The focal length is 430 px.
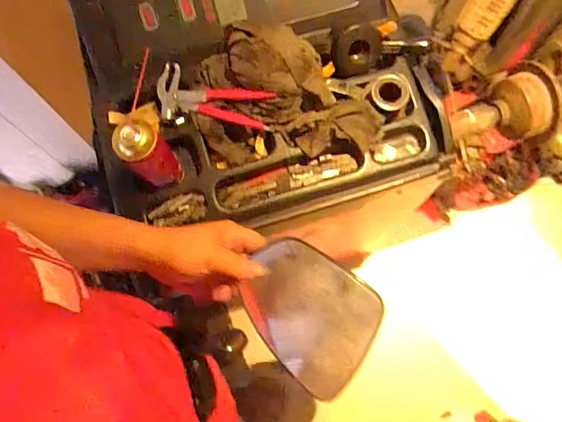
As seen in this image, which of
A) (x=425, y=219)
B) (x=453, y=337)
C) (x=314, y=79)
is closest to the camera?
(x=314, y=79)

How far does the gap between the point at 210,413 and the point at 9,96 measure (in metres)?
1.035

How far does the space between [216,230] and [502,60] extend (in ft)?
5.032

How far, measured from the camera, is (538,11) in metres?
1.432

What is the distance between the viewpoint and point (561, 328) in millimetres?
1607

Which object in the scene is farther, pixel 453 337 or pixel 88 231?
pixel 453 337

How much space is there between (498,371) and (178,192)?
5.068ft

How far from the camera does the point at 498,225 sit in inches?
69.51

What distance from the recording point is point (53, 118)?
1183mm

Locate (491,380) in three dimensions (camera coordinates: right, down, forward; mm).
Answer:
(820, 658, 1694)

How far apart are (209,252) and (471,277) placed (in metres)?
1.645

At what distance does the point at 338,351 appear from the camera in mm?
451

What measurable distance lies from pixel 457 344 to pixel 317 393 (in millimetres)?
1571

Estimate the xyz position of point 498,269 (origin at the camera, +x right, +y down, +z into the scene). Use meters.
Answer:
(0.886, 0.239, 1.772)

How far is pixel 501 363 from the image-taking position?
1.699m

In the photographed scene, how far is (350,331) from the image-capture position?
0.450 metres

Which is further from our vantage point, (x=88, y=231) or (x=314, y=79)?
(x=314, y=79)

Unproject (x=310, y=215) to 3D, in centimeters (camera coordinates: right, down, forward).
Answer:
(5.3, 0.9, 79.3)

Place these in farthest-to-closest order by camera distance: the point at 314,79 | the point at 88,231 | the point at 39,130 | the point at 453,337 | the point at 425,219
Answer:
the point at 453,337, the point at 425,219, the point at 39,130, the point at 314,79, the point at 88,231

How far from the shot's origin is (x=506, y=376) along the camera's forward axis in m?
1.676

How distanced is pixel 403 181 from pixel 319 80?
0.239 m

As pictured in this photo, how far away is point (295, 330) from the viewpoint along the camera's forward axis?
464mm

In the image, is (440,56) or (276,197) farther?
(440,56)
